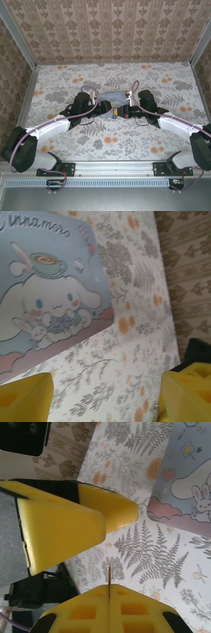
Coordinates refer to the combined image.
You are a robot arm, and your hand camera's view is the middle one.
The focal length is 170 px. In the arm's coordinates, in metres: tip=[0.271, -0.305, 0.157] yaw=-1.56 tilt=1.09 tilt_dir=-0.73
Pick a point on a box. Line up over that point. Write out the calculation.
Box: at (28, 299)
Spot straight below the gripper: (40, 375)
Offset right in the picture: about -0.016 m
Offset up in the picture: about 0.058 m
Picture right, in the arm's axes = (cos(yaw), sin(yaw)) = (cos(-1.56), sin(-1.56)) = (0.011, -1.000)
Picture up, in the arm's axes = (-sin(yaw), cos(yaw)) = (1.000, 0.011)
Move = offset right * picture right + offset up * picture up = -0.016 * (0.011, -1.000) + 0.058 * (1.000, 0.011) = (0.058, 0.017) m
Target = tip + move = (0.271, -0.305) + (0.058, 0.017) = (0.329, -0.288) m
Length of the move = sqrt(0.058^2 + 0.017^2) = 0.060 m
Lined up to begin with (within 0.02 m)? 0.060 >= 0.02, so no
